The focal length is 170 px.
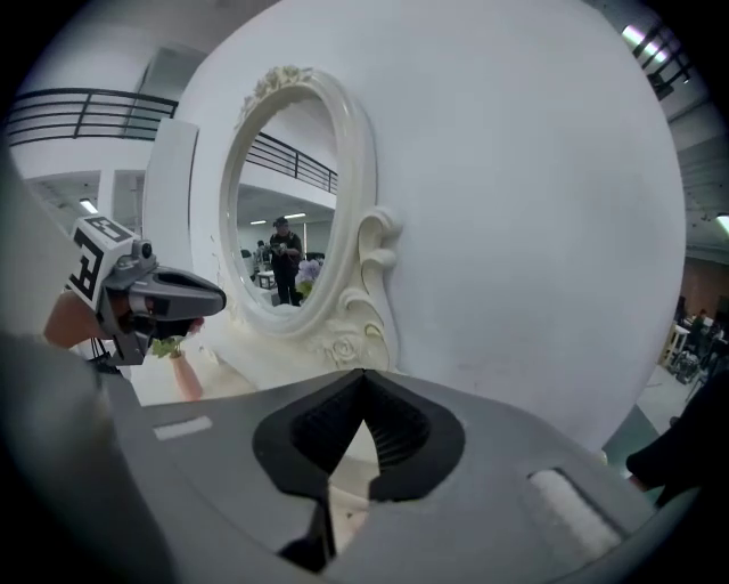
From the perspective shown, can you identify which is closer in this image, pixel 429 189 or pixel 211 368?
pixel 429 189

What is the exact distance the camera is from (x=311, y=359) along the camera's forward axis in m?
0.377

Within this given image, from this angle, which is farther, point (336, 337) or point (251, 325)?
point (251, 325)

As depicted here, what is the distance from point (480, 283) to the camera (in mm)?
230

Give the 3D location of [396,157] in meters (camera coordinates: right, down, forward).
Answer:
(0.051, -0.205, 0.230)

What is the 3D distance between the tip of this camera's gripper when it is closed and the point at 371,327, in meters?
0.180

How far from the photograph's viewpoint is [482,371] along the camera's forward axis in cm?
25.3

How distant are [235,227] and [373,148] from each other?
0.496 metres

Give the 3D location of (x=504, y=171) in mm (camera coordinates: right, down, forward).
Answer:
(200, -168, 178)

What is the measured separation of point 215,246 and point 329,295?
49.6 cm

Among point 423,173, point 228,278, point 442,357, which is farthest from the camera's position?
point 228,278

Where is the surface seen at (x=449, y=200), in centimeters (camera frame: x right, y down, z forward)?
(12.4, -12.9, 22.0)

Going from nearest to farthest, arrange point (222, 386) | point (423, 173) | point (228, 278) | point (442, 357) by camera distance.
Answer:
1. point (423, 173)
2. point (442, 357)
3. point (222, 386)
4. point (228, 278)

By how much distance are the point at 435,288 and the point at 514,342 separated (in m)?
0.164

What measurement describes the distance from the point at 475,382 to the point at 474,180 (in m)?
0.336

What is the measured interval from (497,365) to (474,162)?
32.7cm

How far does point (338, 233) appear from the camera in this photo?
26.2 cm

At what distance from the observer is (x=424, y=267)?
25.8 centimetres

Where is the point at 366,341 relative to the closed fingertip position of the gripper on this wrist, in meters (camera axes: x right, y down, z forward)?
(0.010, 0.041, 0.192)

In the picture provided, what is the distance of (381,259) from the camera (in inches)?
9.78

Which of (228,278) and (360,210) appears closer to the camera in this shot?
(360,210)

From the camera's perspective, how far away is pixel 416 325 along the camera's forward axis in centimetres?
28.8

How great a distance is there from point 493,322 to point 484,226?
5.79 inches

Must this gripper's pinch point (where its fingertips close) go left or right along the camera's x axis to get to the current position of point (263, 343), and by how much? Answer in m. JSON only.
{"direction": "left", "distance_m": 0.286}

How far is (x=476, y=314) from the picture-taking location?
0.241 m

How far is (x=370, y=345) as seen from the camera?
29.5 cm

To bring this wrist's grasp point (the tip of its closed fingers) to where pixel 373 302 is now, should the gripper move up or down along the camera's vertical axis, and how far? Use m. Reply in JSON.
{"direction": "up", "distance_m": 0.031}
